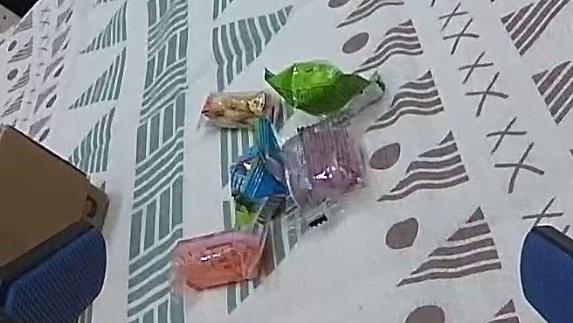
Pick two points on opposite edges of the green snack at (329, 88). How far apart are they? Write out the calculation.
Physical span: about 6.0 cm
Edge pixels: (273, 88), (384, 88)
Span in pixels = 384 - 273 = 111 px
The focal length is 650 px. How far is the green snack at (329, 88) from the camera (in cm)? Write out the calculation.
Depth = focal length * physical span / span in pixels = 650 * 6.0 / 111 = 35.1 cm
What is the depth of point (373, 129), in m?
0.34
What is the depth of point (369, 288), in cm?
28.0
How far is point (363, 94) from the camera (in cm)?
35.6
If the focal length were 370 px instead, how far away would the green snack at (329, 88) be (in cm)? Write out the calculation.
Depth = focal length * physical span / span in pixels = 370 * 6.0 / 111 = 20.0 cm
